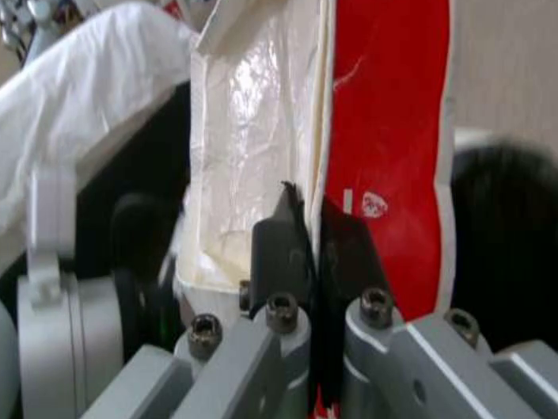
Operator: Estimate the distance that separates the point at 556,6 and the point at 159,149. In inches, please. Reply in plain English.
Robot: Estimated: 42.4 in.
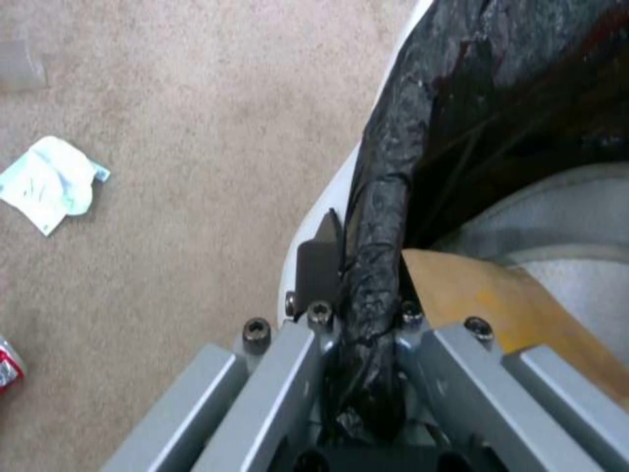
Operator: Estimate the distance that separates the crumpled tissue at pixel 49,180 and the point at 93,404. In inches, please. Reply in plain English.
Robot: Estimated: 9.3 in.
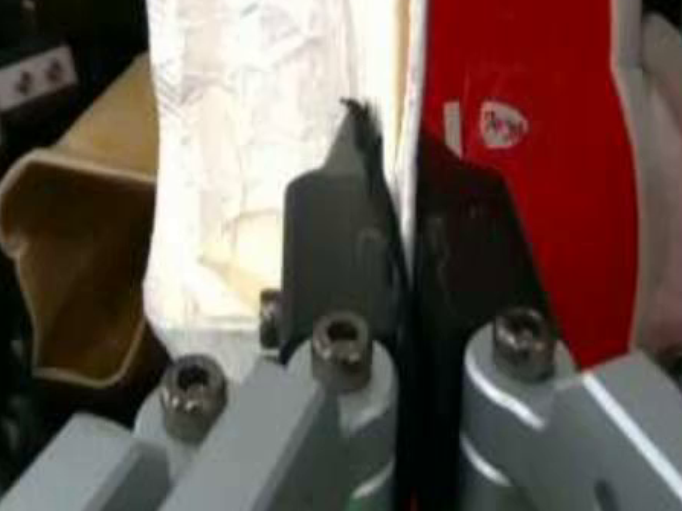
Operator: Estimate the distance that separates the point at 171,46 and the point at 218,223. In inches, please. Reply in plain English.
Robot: Estimated: 1.1 in.
